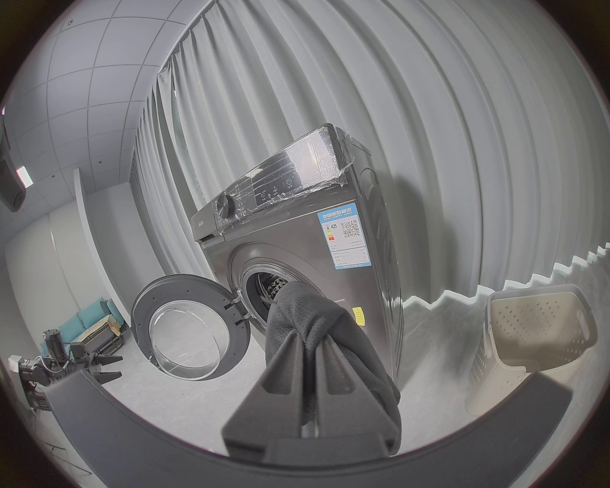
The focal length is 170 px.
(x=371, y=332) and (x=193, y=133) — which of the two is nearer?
(x=371, y=332)

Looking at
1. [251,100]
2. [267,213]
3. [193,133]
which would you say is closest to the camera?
[267,213]

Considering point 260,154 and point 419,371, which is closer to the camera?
point 419,371

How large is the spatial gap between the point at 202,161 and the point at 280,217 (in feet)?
4.26

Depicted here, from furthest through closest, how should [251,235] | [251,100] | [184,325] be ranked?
[251,100], [184,325], [251,235]

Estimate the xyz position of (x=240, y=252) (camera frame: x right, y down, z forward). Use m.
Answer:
(-0.195, 0.028, 0.468)

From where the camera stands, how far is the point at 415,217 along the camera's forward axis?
2.272ft

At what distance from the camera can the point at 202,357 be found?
1.653 feet

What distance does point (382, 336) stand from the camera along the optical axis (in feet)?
1.06

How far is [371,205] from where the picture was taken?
0.30 metres

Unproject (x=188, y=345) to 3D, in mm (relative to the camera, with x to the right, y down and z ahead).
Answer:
(-447, 388, 479)

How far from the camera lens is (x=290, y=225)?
0.32 m

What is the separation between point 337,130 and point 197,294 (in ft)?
2.02

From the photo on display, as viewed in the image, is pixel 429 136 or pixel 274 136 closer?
pixel 429 136

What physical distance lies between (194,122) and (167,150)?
0.47 m

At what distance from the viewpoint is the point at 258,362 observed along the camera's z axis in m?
0.84

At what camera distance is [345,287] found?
0.32 m

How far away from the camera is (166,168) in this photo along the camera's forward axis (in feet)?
4.12

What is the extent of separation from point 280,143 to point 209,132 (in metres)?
0.69

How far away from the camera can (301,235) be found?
0.32 metres

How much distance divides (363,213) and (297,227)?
124mm

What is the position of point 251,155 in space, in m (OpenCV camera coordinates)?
(-0.343, -0.548, 0.929)

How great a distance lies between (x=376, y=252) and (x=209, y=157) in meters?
1.36
